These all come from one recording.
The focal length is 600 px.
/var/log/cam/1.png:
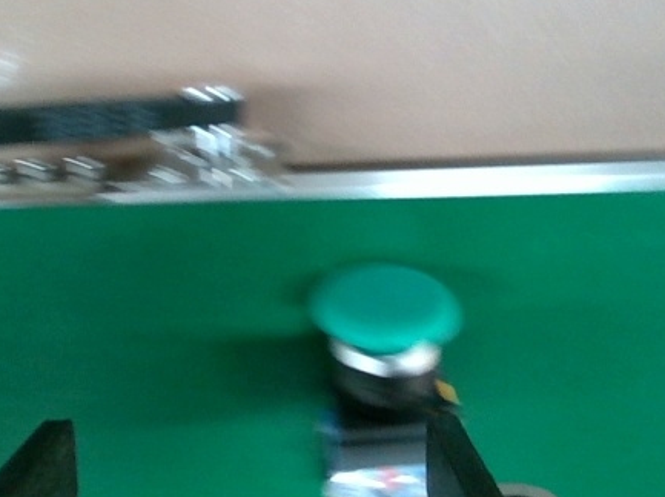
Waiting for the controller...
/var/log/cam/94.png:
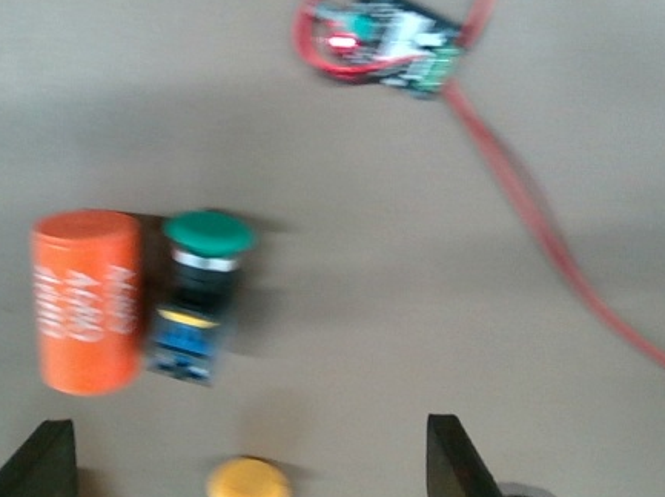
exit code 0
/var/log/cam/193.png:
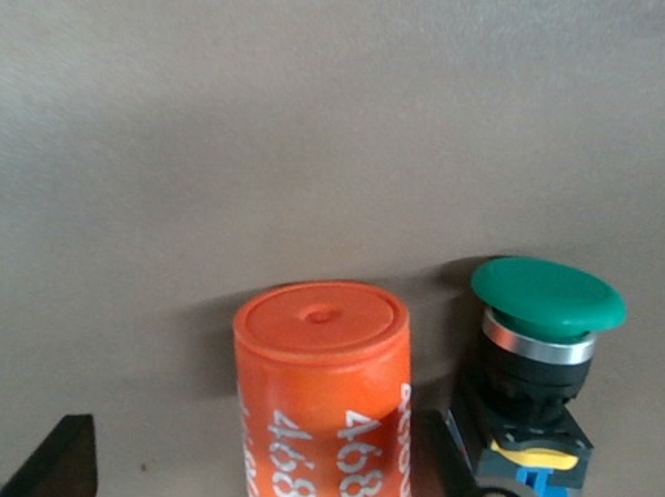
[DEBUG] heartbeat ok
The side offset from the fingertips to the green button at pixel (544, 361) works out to 75 mm to the right.
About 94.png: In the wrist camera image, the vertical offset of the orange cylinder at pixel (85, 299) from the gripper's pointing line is 9 mm up.
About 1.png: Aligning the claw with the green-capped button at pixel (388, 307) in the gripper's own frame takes 39 mm to the right and 30 mm up.
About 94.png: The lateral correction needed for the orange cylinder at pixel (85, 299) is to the left.
